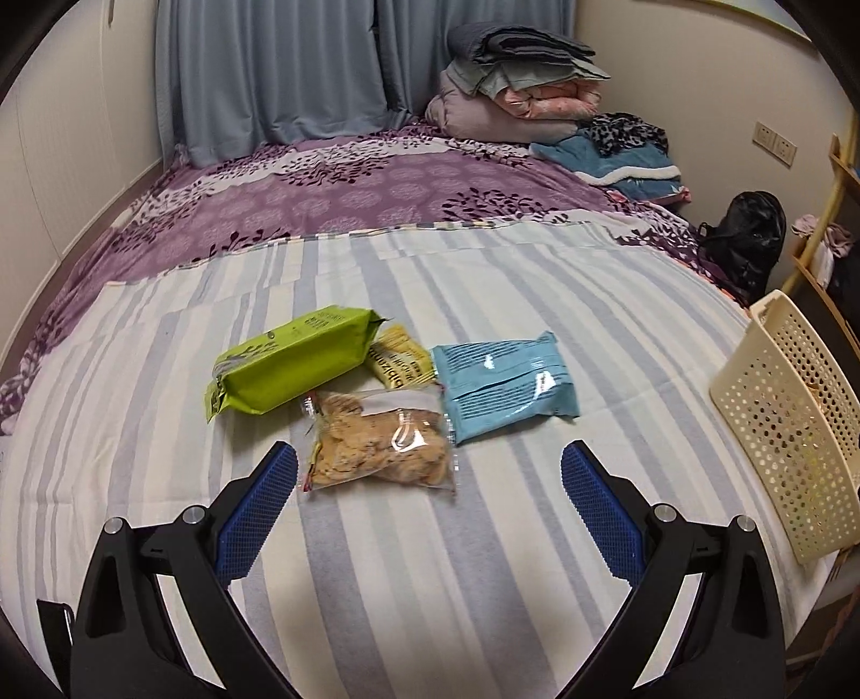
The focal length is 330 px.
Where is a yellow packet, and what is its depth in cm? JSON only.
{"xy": [401, 361], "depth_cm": 25.7}
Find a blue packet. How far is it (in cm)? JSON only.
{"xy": [503, 385], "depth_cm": 23.2}
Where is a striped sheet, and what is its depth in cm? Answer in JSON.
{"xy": [430, 565], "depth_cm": 16.7}
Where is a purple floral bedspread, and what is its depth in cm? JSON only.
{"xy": [350, 199], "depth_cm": 67.5}
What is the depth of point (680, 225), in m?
0.795
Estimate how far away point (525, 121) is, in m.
0.986
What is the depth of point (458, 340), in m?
0.294
